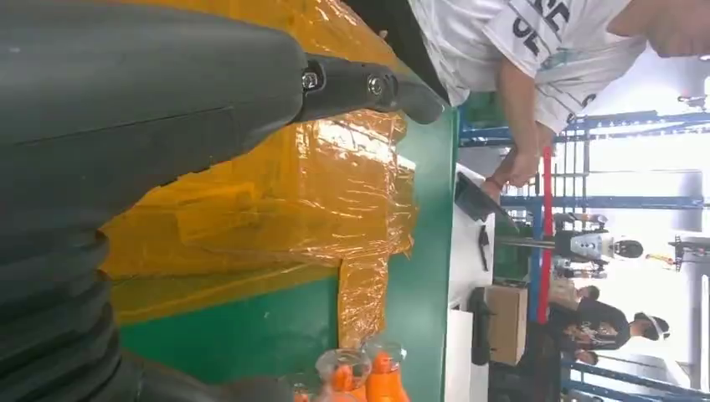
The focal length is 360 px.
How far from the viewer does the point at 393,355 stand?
458mm

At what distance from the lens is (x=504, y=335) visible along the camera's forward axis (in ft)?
3.151

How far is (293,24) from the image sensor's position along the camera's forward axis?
37.5cm

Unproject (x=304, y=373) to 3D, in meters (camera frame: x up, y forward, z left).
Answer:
(-0.185, 0.386, 0.061)

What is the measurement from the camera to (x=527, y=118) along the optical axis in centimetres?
88.9

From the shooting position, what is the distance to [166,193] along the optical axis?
10.05 inches

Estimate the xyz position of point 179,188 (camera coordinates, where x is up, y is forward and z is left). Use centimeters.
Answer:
(1.1, 26.2, 13.3)

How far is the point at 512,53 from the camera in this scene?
31.94 inches

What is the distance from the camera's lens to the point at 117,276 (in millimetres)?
231

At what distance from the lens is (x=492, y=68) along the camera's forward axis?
880 mm

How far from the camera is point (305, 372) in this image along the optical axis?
1.271ft
